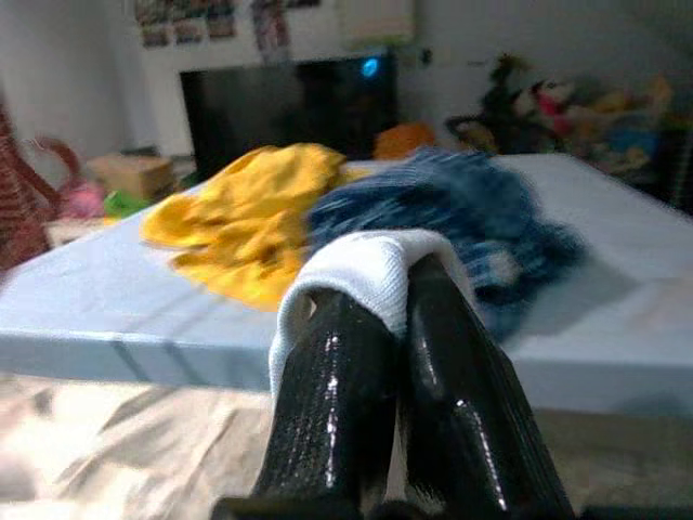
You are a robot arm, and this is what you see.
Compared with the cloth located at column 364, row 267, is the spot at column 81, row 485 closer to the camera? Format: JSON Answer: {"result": false}
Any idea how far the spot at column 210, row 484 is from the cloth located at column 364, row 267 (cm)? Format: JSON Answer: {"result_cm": 125.5}
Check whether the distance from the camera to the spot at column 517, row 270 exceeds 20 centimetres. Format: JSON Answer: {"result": true}
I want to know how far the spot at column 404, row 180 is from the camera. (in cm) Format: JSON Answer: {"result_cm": 35.1}
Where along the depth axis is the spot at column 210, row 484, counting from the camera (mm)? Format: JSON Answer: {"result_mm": 1125}
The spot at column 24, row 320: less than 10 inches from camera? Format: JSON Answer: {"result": false}
